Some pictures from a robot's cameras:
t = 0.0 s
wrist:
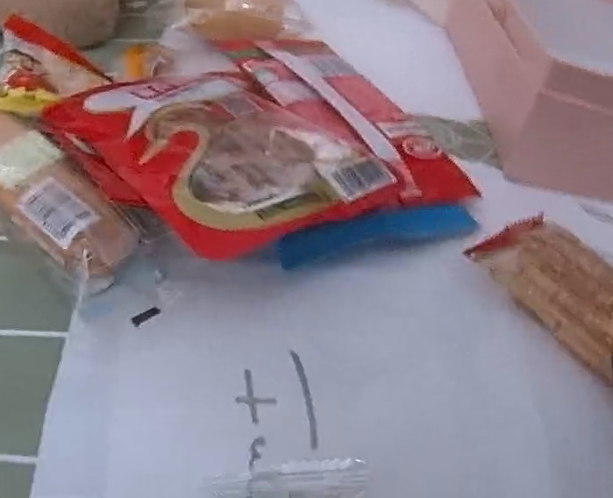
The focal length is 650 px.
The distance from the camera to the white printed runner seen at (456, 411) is 20 cm.
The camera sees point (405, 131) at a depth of 29 cm.
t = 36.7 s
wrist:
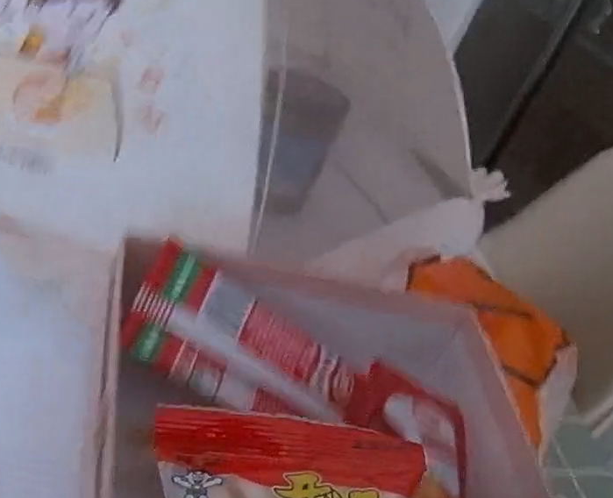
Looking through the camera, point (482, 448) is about 32 cm away.
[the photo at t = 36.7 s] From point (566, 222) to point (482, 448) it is 96 cm.
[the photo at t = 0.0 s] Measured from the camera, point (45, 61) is 29 cm away.
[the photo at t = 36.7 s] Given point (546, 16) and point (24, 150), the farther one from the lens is point (546, 16).
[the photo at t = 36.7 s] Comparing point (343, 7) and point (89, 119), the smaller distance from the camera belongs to point (89, 119).
